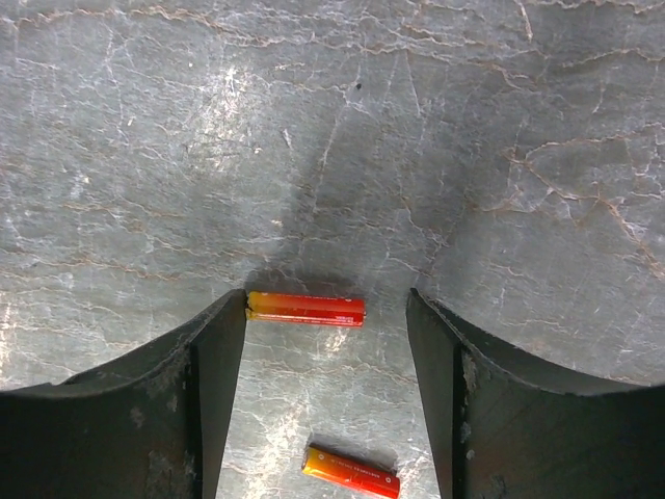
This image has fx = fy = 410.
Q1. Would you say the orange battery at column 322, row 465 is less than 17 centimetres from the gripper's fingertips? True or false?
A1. True.

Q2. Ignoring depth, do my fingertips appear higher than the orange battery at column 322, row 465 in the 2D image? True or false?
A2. True.

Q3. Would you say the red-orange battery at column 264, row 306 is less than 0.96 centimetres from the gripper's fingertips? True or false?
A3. False.

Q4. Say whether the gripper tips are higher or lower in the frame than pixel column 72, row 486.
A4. Higher.

